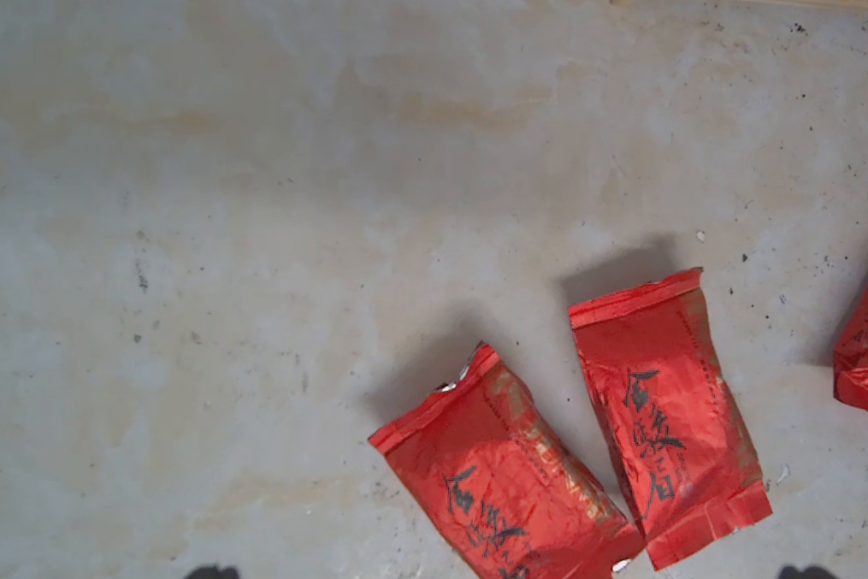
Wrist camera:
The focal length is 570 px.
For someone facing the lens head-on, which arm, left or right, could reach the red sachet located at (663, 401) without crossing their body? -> left
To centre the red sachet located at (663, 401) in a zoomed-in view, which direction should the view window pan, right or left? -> right
